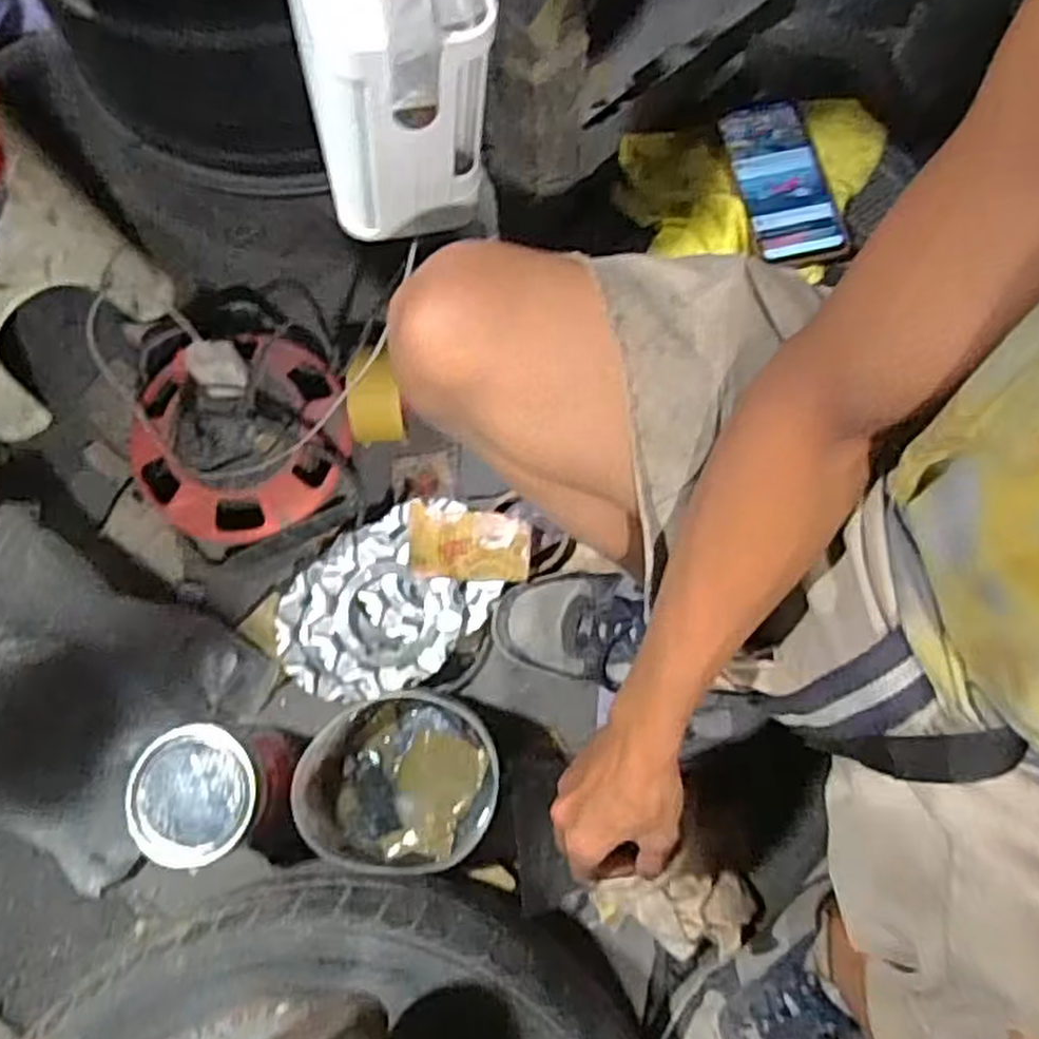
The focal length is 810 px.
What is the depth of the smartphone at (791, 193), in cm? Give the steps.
Edges: (755, 107), (807, 262)
Physical size across the view ≈ 13.7 cm
Size in the image = sqrt((807 - 755)^2 + (262 - 107)^2) = 163 px
Distance from the camera = focal length * physical size / size in the image = 810 * 13.7 / 163 = 68.1 cm
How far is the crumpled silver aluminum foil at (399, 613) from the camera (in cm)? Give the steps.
Edges: (411, 503), (275, 643)
Physical size across the view ≈ 17.9 cm
Size in the image = sqrt((411 - 275)^2 + (643 - 503)^2) = 195 px
Distance from the camera = focal length * physical size / size in the image = 810 * 17.9 / 195 = 74.4 cm
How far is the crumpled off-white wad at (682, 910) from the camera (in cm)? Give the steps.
Edges: (588, 896), (756, 910)
Physical size across the view ≈ 14.3 cm
Size in the image = sqrt((756 - 588)^2 + (910 - 896)^2) = 169 px
Distance from the camera = focal length * physical size / size in the image = 810 * 14.3 / 169 = 68.5 cm
